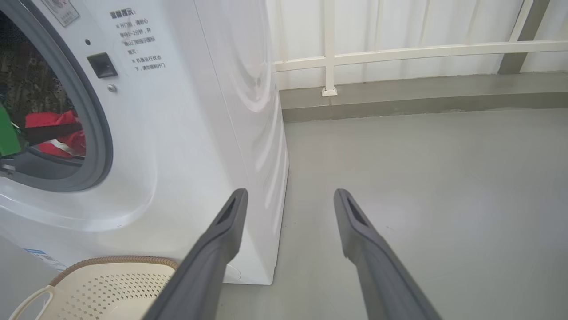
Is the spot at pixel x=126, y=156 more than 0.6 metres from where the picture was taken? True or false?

False

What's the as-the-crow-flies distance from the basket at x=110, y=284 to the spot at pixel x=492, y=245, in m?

0.895 metres

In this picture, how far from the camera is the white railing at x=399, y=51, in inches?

39.3 inches

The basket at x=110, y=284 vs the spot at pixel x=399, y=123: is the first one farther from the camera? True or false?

False

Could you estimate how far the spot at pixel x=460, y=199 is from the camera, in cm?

61.3 centimetres

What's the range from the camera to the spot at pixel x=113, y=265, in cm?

44.6 centimetres

